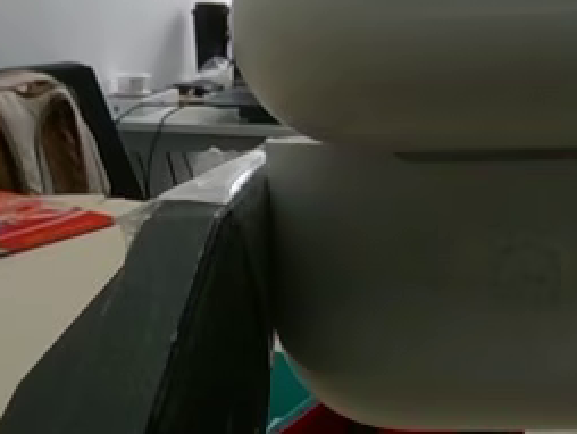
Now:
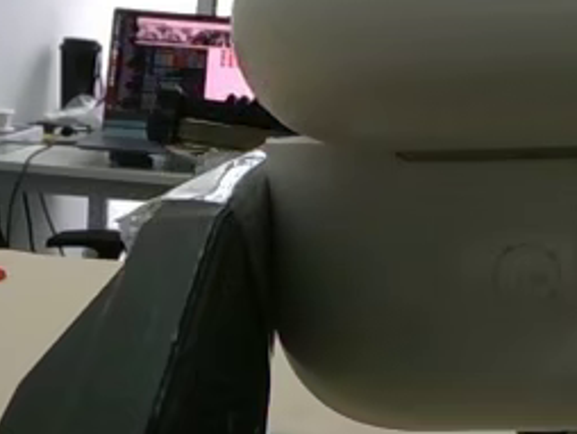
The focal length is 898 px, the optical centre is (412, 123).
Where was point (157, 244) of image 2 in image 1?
on the gripper
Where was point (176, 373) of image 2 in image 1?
on the gripper
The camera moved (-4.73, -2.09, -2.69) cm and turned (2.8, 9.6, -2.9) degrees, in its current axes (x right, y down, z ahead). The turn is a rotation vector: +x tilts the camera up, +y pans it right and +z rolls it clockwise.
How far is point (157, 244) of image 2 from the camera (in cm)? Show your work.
Match in image 1: it moves with the camera, so can't triangulate
Depth: about 7.8 cm
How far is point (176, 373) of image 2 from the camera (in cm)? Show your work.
Match in image 1: it moves with the camera, so can't triangulate
Depth: about 6.4 cm
